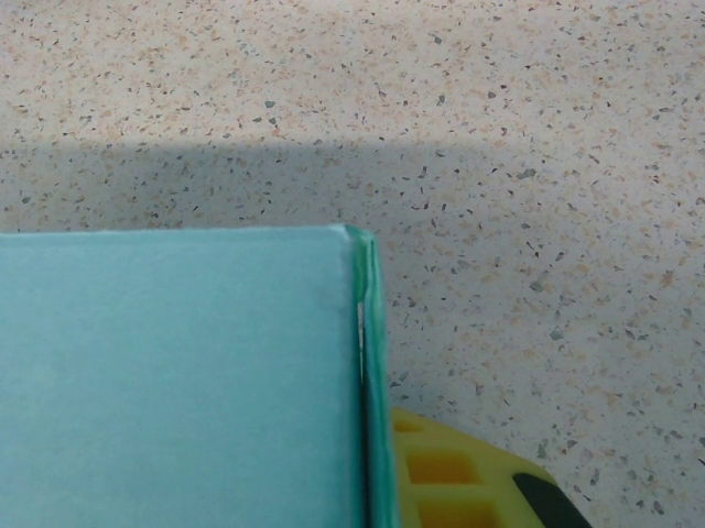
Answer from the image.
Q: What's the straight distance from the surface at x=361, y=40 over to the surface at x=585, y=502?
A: 0.19 meters.
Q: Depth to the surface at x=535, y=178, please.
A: 0.16 meters.
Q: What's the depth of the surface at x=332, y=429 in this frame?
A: 0.06 meters.
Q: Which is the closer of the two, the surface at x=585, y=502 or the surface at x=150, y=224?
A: The surface at x=585, y=502.
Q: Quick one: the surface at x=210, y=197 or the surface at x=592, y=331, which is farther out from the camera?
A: The surface at x=210, y=197.
